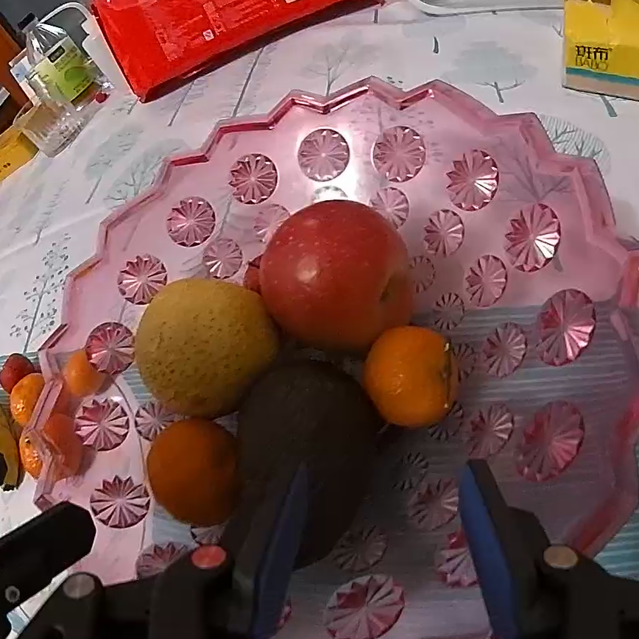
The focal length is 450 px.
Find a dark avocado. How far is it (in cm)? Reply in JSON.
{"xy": [305, 413], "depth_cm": 15.3}
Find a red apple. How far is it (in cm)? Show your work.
Location: (333, 277)
Edge pixels: (273, 318), (400, 236)
Size in pixels = √((400 - 273)² + (318 - 236)²) = 151 px
True size ≈ 6.0 cm
Distance = focal length · true size / size in pixels = 450 · 6.0 / 151 = 17.9 cm
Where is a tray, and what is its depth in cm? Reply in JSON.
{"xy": [534, 287], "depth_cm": 17.3}
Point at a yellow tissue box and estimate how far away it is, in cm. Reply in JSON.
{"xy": [623, 48], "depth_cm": 21.3}
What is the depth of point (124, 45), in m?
0.348
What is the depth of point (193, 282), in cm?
17.1
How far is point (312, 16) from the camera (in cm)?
38.2
